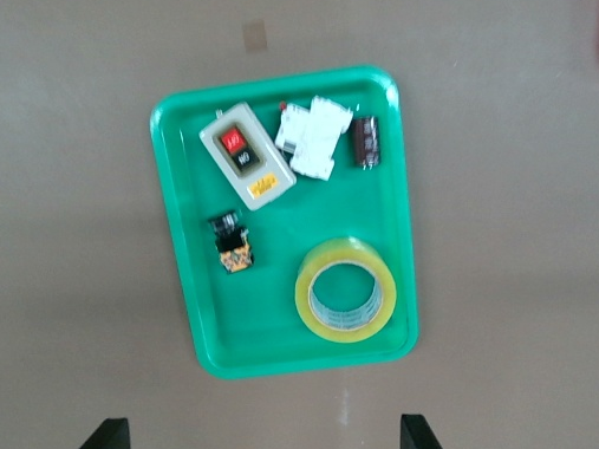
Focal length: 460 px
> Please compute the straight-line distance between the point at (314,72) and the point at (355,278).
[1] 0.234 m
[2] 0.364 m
[1]
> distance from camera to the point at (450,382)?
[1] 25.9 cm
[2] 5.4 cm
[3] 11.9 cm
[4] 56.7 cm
[4]
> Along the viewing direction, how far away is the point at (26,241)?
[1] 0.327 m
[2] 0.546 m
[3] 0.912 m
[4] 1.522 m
[2]
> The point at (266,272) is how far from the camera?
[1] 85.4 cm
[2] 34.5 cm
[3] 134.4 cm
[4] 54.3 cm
[4]
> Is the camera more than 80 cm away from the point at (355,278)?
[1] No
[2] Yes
[1]
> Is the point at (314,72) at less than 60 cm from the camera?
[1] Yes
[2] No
[1]
